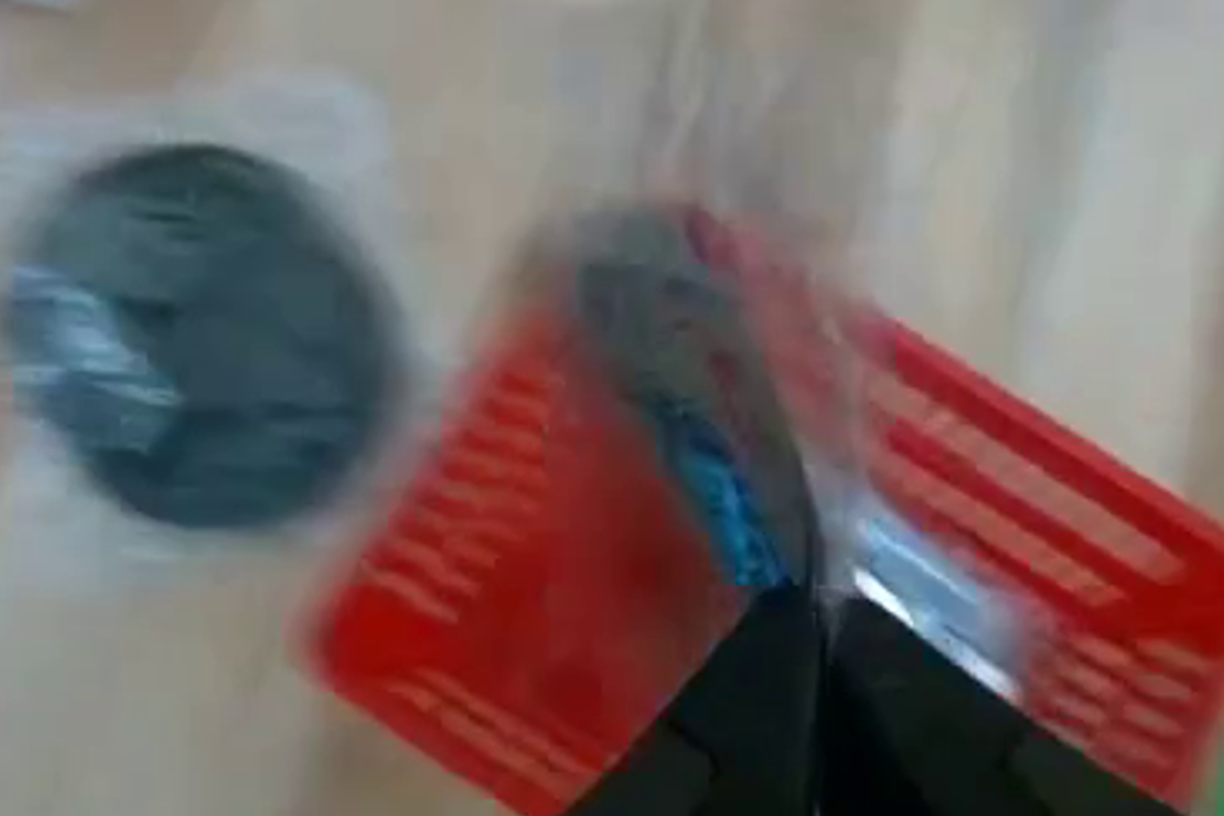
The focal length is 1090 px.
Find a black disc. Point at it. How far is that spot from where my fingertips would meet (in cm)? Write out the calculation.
Where the fingertips would meet: at (816, 630), depth: about 10.9 cm
Black disc: at (198, 319), depth: about 25.0 cm
Ahead = object depth - fingertip depth = 25.0 - 10.9 = 14.1 cm
Right of the fingertips: about -12.9 cm
Down from the fingertips: about -4.8 cm
Total distance = sqrt(ahead^2 + right^2 + down^2) = sqrt(14.1^2 + (-12.9)^2 + (-4.8)^2) = 19.7 cm
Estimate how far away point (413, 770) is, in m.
0.235
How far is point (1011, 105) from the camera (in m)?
0.294
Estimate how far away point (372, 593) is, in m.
0.209
